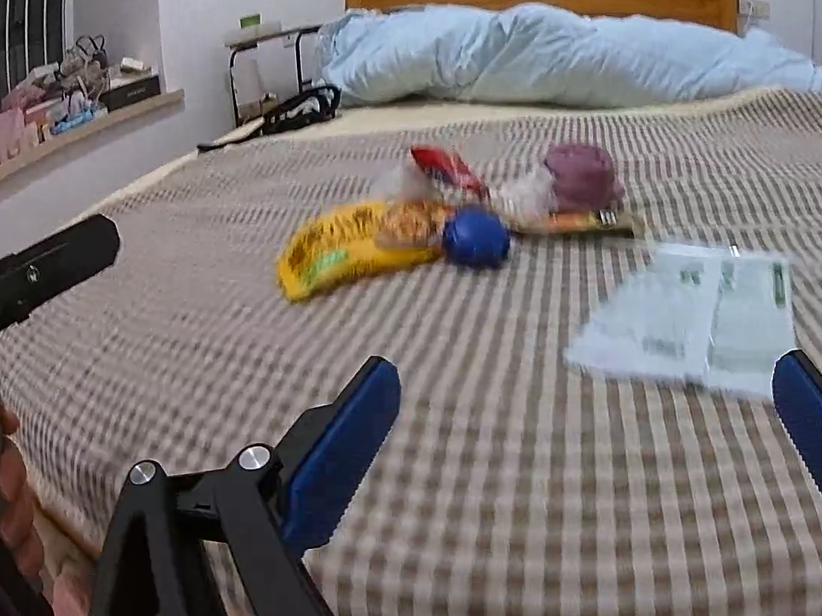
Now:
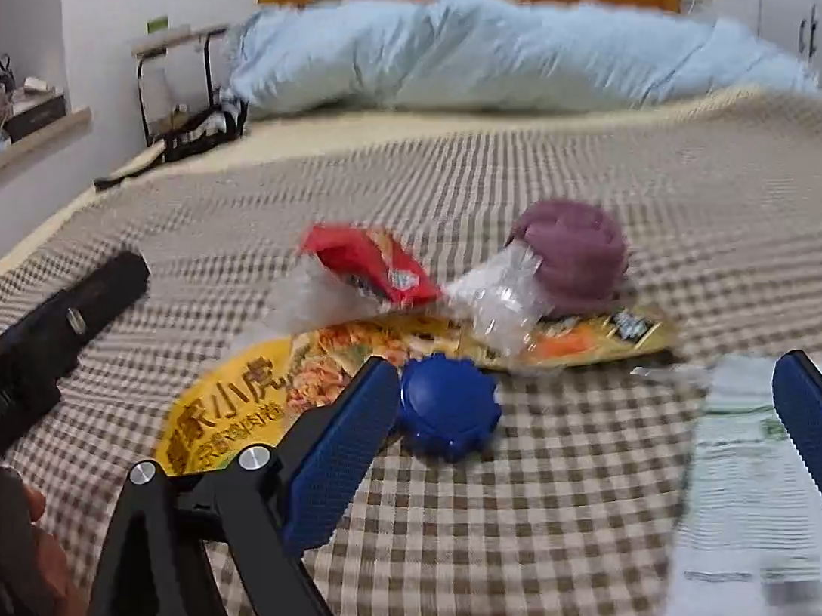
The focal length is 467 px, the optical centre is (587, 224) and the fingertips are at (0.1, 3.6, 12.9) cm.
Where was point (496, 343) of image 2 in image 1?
[517, 218]
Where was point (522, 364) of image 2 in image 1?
[531, 229]
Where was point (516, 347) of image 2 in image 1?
[529, 219]
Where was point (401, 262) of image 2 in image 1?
[464, 170]
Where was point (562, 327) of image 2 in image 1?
[563, 215]
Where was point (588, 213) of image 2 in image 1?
[592, 149]
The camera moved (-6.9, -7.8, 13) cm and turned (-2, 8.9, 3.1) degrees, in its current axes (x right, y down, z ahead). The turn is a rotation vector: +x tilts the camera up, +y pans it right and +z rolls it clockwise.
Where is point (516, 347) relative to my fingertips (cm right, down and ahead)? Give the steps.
Match in image 1: (529, 219)
Lens distortion: small
Corrected for the turn = (529, 219) rotated by (2, -8.9, -3.1) degrees = (453, 207)
Shift in y = 207 − 347 = -140 px
Pixels from centre = 207 − 224 = -17 px
Depth = (focal length × move down − pixels from centre × move ahead) ÷ shift = (467 × (-7.8) − (-17) × 13) ÷ (-140) = (-3642.6 − (-221)) ÷ (-140) = -3421.6 ÷ (-140) = 24.4 cm
Right of the camera ≈ -3.9 cm
Down from the camera ≈ 6.6 cm
Offset = (right, down, depth) − fingertips = (-3.9, 6.6, 24.4) − (0.1, 3.6, 12.9) = (-4.0, 3.0, 11.5) cm
Between the fingers? no
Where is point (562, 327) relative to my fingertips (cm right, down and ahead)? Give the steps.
Match in image 1: (563, 215)
Lens distortion: small
Corrected for the turn = (563, 215) rotated by (2, -8.9, -3.1) degrees = (488, 202)
Shift in y = 202 − 327 = -125 px
Pixels from centre = 202 − 224 = -22 px
Depth = (focal length × move down − pixels from centre × move ahead) ÷ shift = (467 × (-7.8) − (-22) × 13) ÷ (-125) = (-3642.6 − (-286)) ÷ (-125) = -3356.6 ÷ (-125) = 26.9 cm
Right of the camera = (x − centre x) × depth ÷ focal length = (562 − 587) × 26.9 ÷ 467 = -1.4 cm
Down from the camera = (y − centre y) × depth ÷ focal length = (327 − 224) × 26.9 ÷ 467 = 5.9 cm
Offset = (right, down, depth) − fingertips = (-1.4, 5.9, 26.9) − (0.1, 3.6, 12.9) = (-1.5, 2.3, 14.0) cm
Between the fingers? no
